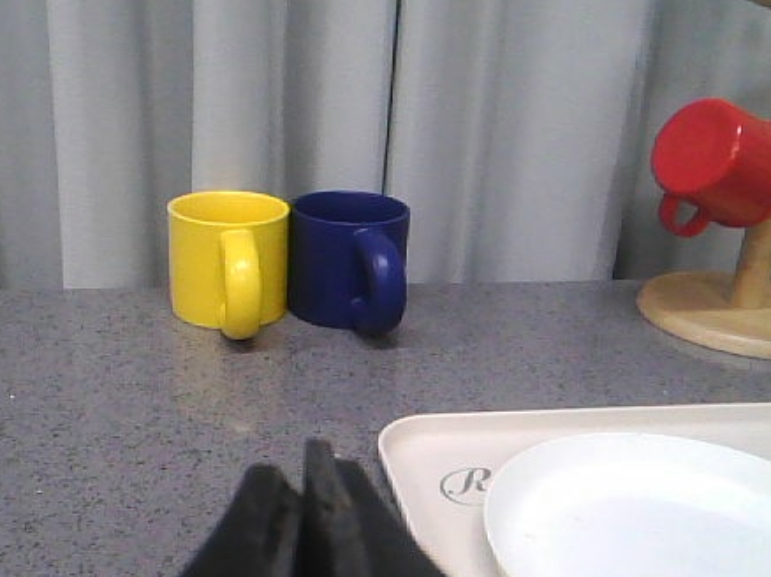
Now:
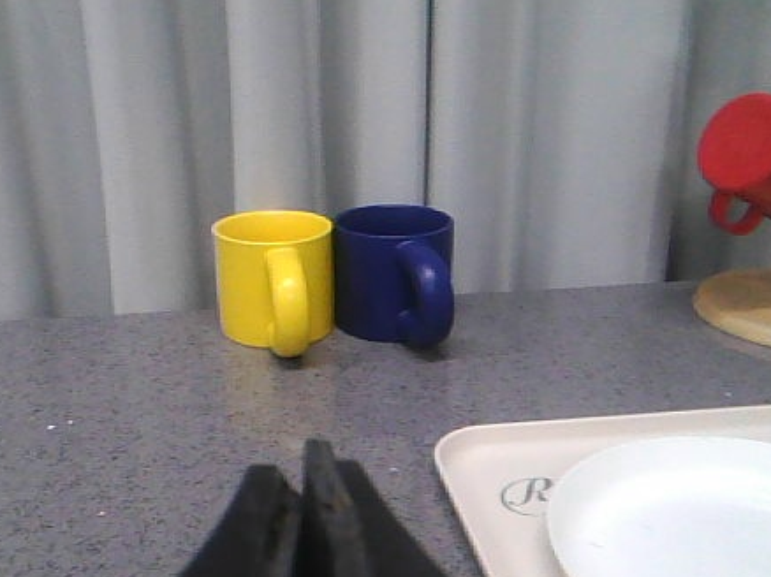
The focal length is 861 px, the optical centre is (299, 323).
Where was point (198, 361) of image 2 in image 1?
[146, 340]
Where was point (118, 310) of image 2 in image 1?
[68, 285]
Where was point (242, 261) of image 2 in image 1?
[196, 241]
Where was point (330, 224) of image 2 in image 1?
[287, 207]
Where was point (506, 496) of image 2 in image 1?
[445, 485]
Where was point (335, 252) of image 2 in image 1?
[290, 236]
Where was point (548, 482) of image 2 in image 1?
[487, 473]
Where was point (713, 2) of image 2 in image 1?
[673, 6]
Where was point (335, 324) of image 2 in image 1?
[287, 308]
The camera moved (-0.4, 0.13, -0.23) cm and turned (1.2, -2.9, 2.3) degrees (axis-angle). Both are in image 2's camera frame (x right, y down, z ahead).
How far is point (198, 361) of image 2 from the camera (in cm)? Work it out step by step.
Same point in image 1: (146, 340)
Lens distortion: small
Corrected for the turn = (146, 340) rotated by (-1.2, 2.9, -2.3) degrees = (192, 363)
Parallax in x = 192 - 198 = -6 px, too small to triangulate
Depth ≈ 61.0 cm
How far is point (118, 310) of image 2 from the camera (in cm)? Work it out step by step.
Same point in image 1: (68, 285)
Lens distortion: small
Corrected for the turn = (68, 285) rotated by (-1.2, 2.9, -2.3) degrees = (113, 312)
Parallax in x = 113 - 118 = -5 px, too small to triangulate
Depth ≈ 70.4 cm
